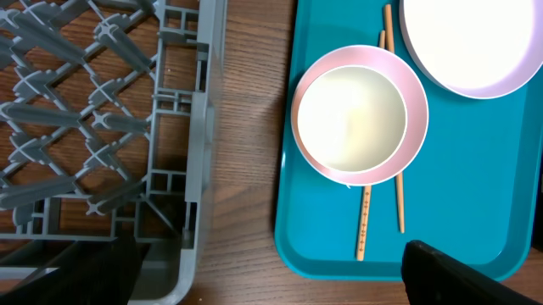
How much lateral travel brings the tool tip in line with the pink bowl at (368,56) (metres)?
0.082 metres right, approximately.
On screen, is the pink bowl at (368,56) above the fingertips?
Yes.
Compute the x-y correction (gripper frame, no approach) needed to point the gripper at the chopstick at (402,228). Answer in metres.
Move the gripper 0.142 metres right and 0.132 metres down.
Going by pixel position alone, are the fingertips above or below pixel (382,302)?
The fingertips appear above pixel (382,302) in the photo.
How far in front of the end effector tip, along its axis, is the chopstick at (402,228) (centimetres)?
16.1 centimetres or so.
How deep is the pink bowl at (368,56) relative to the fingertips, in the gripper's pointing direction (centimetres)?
17.5 centimetres along the approach axis.
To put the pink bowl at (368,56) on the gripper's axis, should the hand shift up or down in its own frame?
Move the gripper up.
